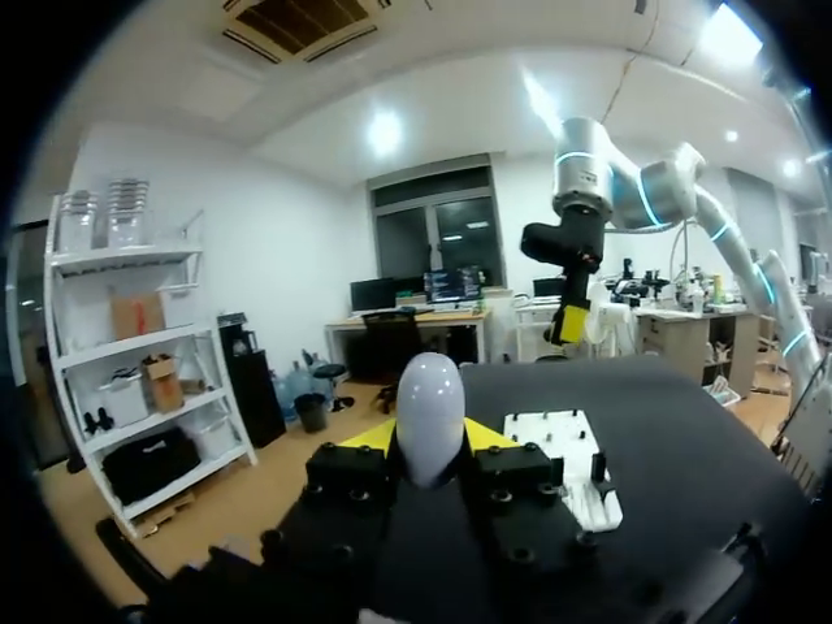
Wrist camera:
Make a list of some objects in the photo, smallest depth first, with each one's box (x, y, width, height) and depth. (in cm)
- white metal plate: [503, 410, 120, 122], 39.3 cm
- black trash bin: [295, 393, 33, 40], 185.0 cm
- black office chair: [363, 311, 61, 102], 211.5 cm
- black stool: [313, 364, 42, 48], 224.6 cm
- wooden desk: [325, 309, 165, 54], 230.6 cm
- computer monitor: [533, 277, 33, 21], 251.9 cm
- computer monitor: [424, 266, 57, 37], 265.2 cm
- computer monitor: [350, 278, 45, 34], 293.4 cm
- computer monitor: [394, 274, 31, 21], 342.4 cm

